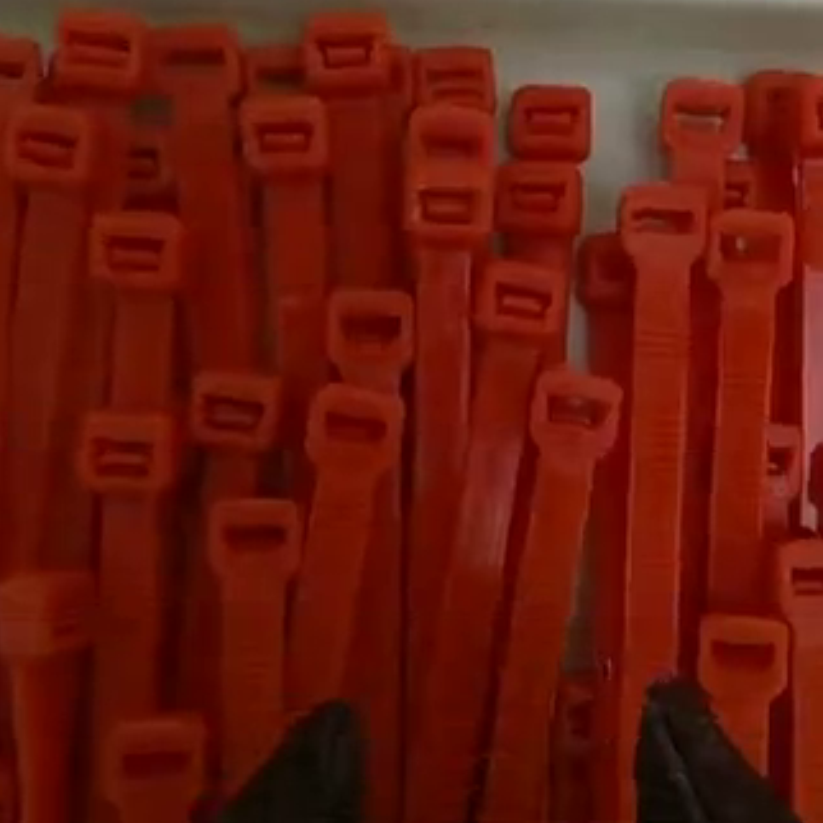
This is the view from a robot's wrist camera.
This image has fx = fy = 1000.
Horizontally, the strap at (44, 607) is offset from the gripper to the left.
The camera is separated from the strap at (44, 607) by 9 centimetres.
